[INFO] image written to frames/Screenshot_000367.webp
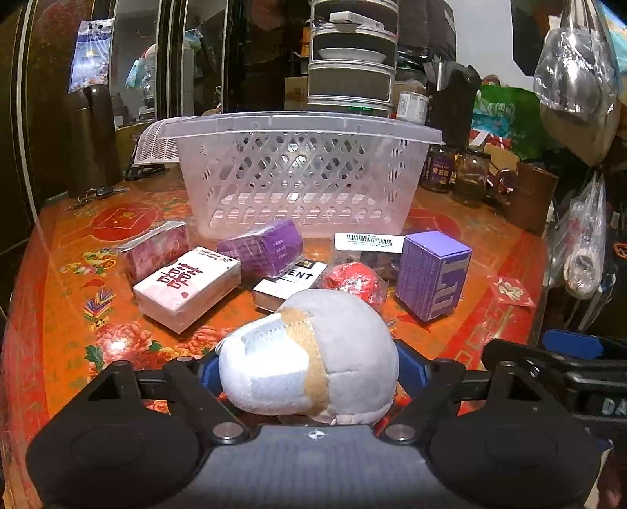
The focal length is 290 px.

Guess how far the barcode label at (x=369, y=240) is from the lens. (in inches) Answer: 9.4 inches
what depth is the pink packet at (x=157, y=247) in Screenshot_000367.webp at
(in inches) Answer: 8.1 inches
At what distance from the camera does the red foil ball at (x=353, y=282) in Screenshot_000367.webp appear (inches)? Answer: 7.6 inches
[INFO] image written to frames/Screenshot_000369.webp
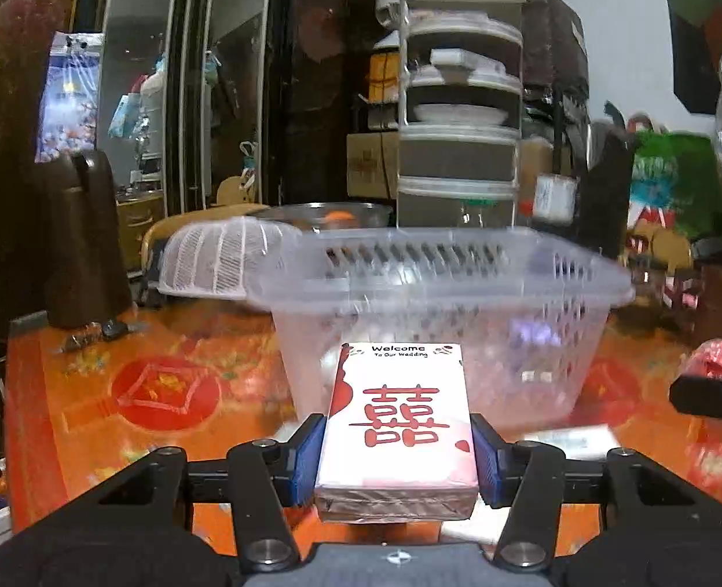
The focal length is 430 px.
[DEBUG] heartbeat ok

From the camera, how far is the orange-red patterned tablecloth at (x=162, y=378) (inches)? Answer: 16.4 inches
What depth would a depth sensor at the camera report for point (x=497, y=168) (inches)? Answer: 28.6 inches
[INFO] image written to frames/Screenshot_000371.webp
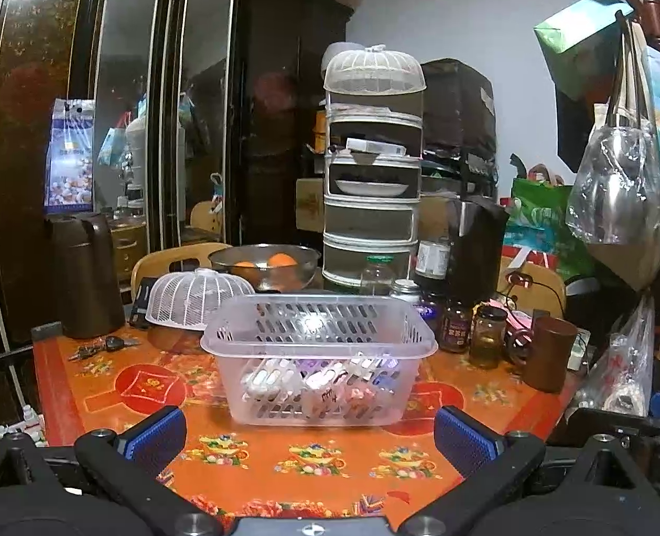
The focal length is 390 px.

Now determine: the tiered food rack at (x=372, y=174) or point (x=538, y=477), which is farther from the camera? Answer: the tiered food rack at (x=372, y=174)
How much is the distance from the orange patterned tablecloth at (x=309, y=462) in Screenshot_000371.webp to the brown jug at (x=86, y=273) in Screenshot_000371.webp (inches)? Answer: 23.5 inches
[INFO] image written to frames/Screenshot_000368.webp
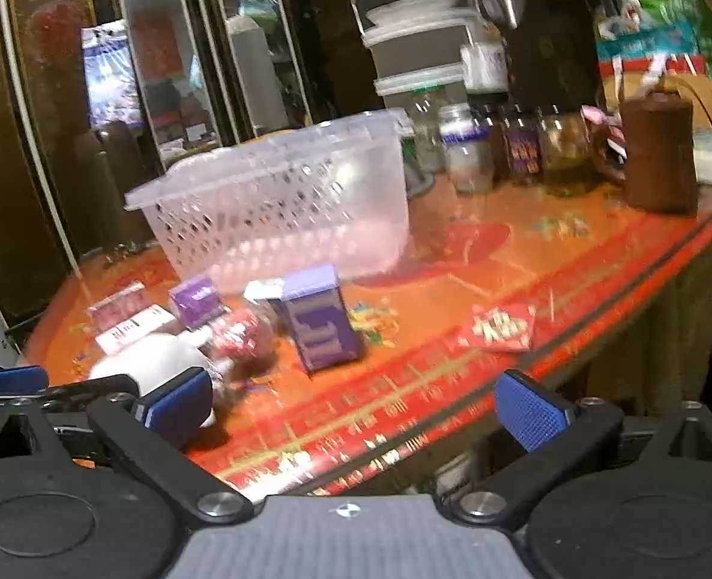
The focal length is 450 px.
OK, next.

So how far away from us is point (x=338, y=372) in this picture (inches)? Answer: 11.4 inches
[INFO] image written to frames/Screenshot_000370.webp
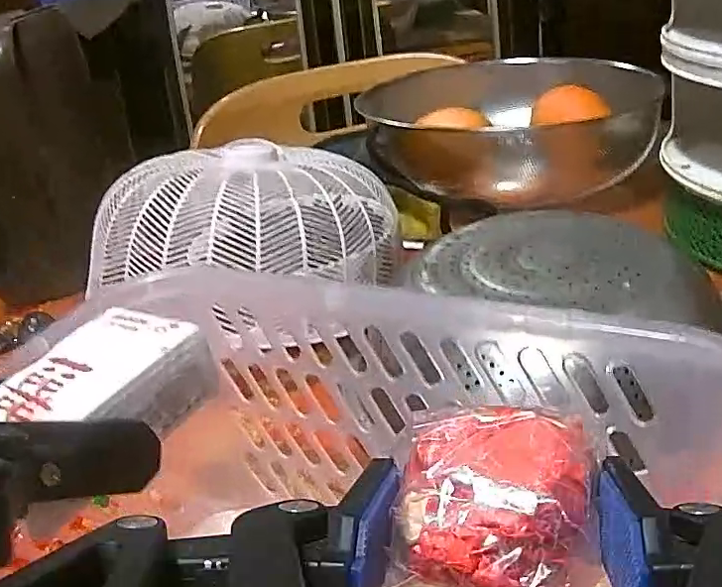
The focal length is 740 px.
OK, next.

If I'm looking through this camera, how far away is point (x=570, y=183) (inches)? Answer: 24.9 inches
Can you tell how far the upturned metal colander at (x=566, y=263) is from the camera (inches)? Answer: 16.3 inches
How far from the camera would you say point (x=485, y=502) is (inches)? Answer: 4.6 inches
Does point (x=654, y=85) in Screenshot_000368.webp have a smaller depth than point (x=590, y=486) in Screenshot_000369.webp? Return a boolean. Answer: false
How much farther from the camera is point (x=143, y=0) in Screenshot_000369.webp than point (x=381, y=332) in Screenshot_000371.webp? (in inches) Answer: 53.7 inches
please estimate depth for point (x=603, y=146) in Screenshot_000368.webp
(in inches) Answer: 17.9 inches
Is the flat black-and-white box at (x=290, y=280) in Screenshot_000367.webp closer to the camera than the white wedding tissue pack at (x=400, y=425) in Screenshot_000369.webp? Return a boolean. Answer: false
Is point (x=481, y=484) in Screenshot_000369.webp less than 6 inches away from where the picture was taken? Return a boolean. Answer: true
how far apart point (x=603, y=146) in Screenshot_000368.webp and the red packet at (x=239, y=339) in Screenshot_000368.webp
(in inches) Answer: 17.9 inches
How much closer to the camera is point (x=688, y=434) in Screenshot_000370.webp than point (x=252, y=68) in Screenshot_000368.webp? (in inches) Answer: 43.2 inches
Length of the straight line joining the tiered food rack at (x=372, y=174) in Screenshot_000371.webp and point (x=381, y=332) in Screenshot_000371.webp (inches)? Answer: 16.2 inches
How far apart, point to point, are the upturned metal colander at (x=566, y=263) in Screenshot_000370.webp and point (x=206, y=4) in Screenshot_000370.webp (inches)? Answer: 34.3 inches
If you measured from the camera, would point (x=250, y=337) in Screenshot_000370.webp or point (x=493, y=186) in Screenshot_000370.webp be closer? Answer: point (x=250, y=337) in Screenshot_000370.webp
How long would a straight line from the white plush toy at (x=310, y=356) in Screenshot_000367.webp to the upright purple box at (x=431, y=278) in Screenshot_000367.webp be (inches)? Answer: 4.9 inches
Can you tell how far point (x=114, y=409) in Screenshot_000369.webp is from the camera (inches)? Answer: 14.0 inches
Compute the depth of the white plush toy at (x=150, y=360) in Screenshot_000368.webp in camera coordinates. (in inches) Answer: 9.6 inches
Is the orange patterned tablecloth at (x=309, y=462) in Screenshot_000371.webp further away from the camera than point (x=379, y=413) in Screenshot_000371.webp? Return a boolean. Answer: false
